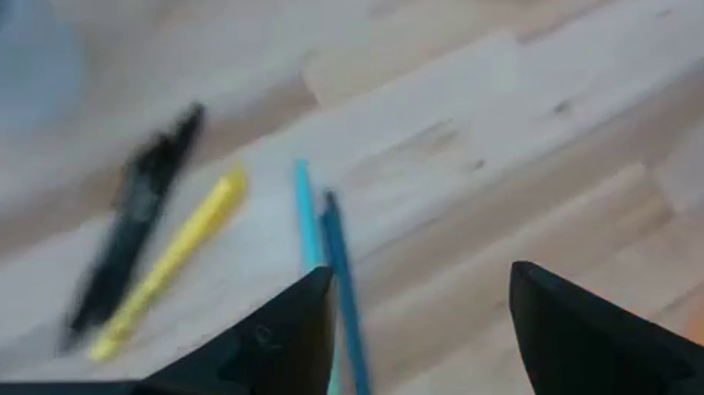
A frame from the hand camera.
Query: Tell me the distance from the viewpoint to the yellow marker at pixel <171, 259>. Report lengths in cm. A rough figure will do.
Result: 30 cm
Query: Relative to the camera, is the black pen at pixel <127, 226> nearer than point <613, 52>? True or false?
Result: true
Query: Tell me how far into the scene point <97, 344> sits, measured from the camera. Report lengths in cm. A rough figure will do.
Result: 29 cm
